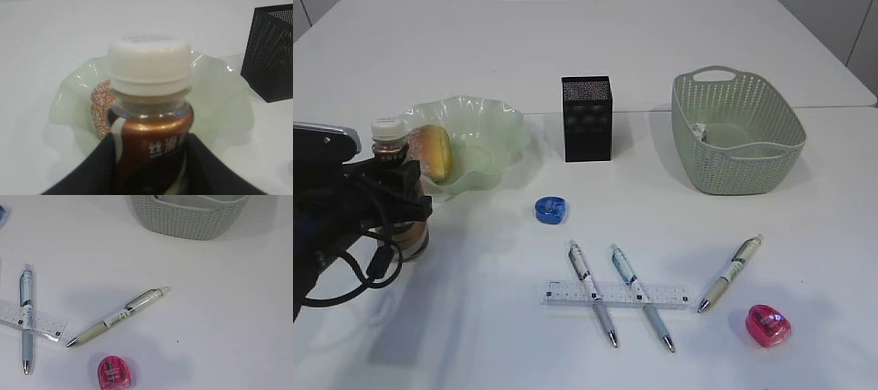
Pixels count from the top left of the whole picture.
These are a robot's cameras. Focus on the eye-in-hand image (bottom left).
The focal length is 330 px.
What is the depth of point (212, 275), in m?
0.433
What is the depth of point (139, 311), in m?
0.421
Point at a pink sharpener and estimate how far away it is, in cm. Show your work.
Pixel: (114, 374)
Edge pixels: (98, 376), (129, 369)
Span in the image = √((129 − 98)² + (376 − 369)²) = 32 px
Real span ≈ 3.7 cm
Distance from the camera = focal length × real span ÷ span in the image = 330 × 3.7 ÷ 32 = 38.2 cm
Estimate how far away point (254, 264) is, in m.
0.436
